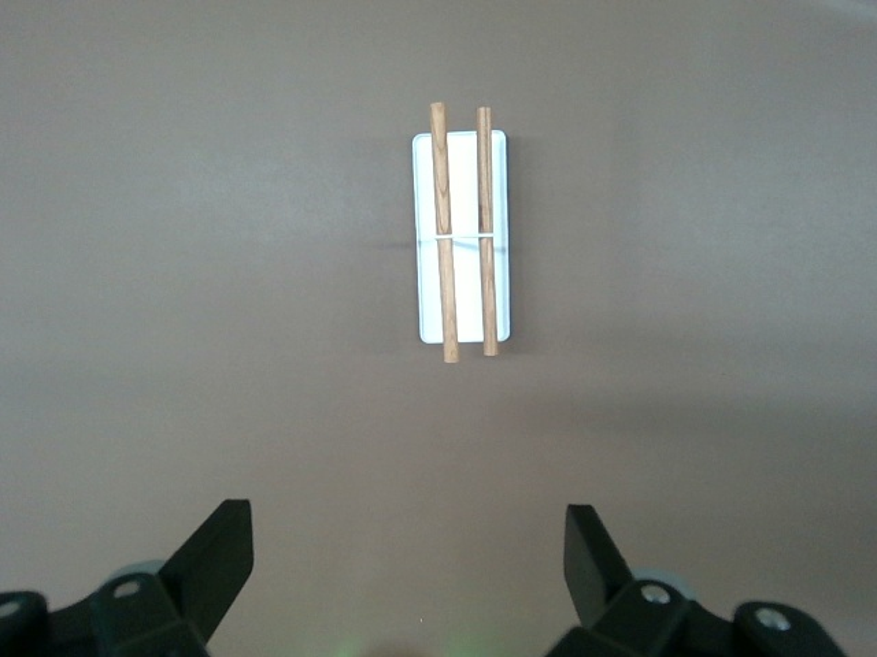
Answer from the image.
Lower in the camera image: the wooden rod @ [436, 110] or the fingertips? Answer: the fingertips
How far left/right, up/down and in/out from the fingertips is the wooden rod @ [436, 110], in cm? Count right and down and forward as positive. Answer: [+0.4, -23.7, +33.9]
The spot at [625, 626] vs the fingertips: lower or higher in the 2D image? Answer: lower
